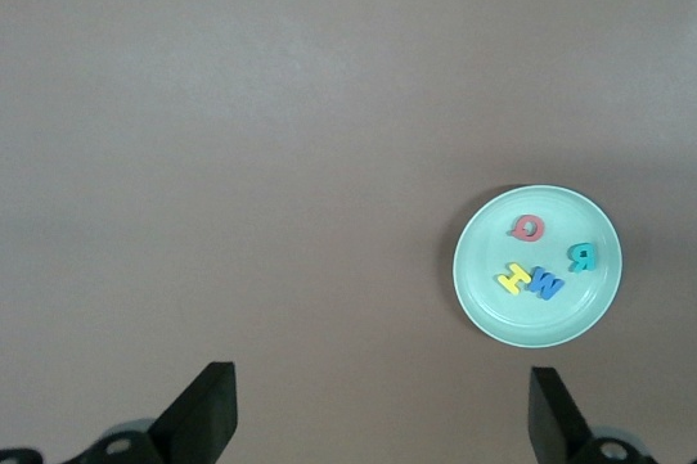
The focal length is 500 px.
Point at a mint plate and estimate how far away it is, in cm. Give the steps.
Position in the image: (538, 264)
Edge pixels: (453, 266), (623, 266)
Size in pixels = 623 - 453 = 170 px
Real size ≈ 20.1 cm
Depth = focal length * real size / size in pixels = 500 * 20.1 / 170 = 59.1 cm
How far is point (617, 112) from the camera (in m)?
0.580
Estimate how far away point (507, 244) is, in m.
0.603
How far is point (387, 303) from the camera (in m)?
0.620
